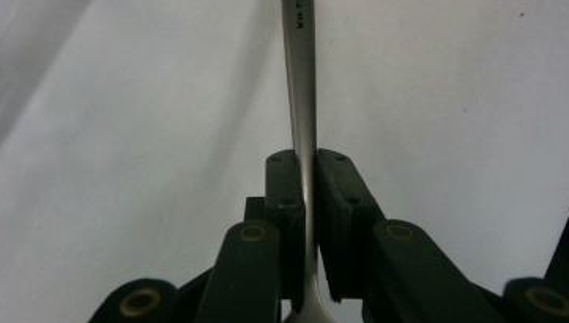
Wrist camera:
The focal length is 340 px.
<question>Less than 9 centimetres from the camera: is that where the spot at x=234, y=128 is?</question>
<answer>no</answer>
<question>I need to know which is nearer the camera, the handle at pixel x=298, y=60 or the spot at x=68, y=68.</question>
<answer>the handle at pixel x=298, y=60</answer>
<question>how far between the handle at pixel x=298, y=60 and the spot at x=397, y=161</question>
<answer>~7.8 centimetres</answer>
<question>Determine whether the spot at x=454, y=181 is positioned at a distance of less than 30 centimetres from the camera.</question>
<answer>yes</answer>
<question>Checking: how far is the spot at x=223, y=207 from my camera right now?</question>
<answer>~14.7 centimetres</answer>
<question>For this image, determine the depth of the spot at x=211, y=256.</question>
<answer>~14.5 centimetres</answer>
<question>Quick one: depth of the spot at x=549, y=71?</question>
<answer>~16.4 centimetres</answer>
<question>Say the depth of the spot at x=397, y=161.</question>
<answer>~15.5 centimetres</answer>
